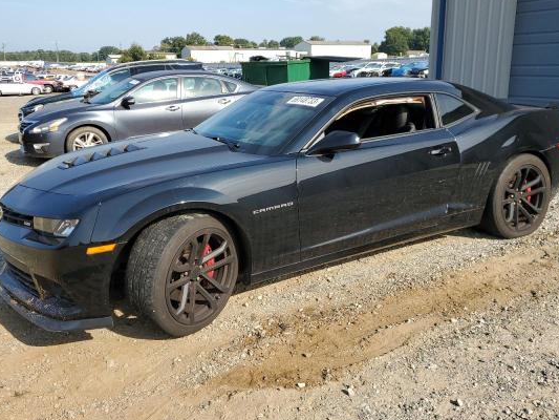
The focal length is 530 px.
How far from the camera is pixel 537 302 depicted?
3.55 meters

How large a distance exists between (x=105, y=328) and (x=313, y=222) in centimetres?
148

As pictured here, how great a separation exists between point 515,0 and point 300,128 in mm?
9598

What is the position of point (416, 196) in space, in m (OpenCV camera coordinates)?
(1.05, -0.10, 4.02)

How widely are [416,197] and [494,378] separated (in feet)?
5.24

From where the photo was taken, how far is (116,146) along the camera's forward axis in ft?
13.5

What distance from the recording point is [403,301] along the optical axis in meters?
3.65

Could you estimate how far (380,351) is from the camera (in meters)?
3.06

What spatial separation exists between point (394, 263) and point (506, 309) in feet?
3.27

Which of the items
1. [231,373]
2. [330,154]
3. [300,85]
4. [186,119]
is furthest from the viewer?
[186,119]

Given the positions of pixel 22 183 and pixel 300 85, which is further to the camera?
pixel 300 85

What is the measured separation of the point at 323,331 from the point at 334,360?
0.34m

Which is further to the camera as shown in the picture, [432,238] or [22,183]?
[432,238]

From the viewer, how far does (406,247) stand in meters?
4.61

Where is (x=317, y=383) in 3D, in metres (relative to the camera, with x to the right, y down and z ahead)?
(0.20, 0.91, 2.78)

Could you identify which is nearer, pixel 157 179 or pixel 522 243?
pixel 157 179

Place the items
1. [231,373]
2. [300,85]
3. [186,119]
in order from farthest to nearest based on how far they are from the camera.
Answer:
[186,119] > [300,85] > [231,373]

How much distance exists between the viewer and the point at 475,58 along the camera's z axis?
1163cm

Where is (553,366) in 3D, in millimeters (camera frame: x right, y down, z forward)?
(1458, 834, 2825)

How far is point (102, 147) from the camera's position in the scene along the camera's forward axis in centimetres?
416

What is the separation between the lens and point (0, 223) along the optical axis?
349 cm

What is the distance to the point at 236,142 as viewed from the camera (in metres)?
3.88

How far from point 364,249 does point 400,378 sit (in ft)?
4.16
